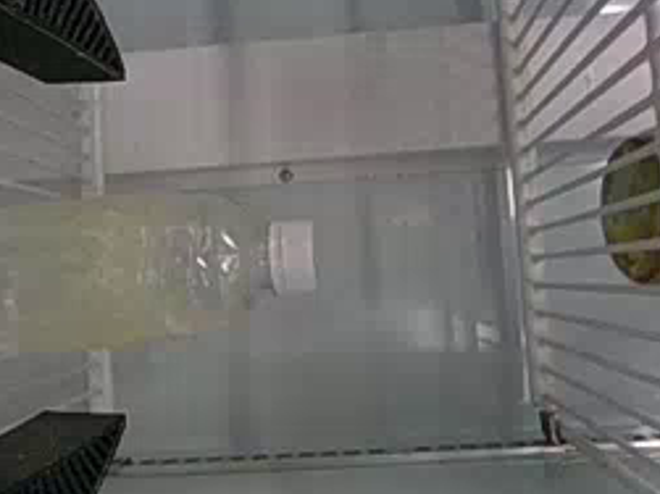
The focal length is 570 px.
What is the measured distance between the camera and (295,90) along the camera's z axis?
0.382 m

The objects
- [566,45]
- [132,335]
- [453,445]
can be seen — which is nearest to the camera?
[132,335]

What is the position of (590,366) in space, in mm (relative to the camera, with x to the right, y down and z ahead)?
(168, 77, 368)

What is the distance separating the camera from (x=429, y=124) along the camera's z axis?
375mm

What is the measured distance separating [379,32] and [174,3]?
0.153 meters

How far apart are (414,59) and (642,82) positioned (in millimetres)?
148

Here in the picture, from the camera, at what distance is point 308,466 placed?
0.333m

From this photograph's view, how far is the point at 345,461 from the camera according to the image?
1.089ft

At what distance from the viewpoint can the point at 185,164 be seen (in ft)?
1.259

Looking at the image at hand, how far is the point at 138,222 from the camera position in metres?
0.229

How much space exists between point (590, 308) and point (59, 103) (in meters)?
0.383

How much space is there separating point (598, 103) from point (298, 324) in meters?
0.248

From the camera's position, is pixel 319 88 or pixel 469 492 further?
pixel 319 88

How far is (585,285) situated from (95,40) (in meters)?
0.230

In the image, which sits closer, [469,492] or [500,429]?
[469,492]

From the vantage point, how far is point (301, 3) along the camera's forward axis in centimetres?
40.5

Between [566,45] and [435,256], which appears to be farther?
[435,256]

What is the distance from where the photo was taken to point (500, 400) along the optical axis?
381mm

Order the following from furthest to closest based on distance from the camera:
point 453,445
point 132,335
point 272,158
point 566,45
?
point 272,158, point 453,445, point 566,45, point 132,335

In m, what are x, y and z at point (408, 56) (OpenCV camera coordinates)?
(0.052, -0.127, 0.378)

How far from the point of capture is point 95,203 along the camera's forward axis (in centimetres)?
23.3

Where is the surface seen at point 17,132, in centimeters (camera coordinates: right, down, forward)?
(-21.1, -7.7, 38.3)

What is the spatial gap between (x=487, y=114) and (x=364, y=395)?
0.672 feet
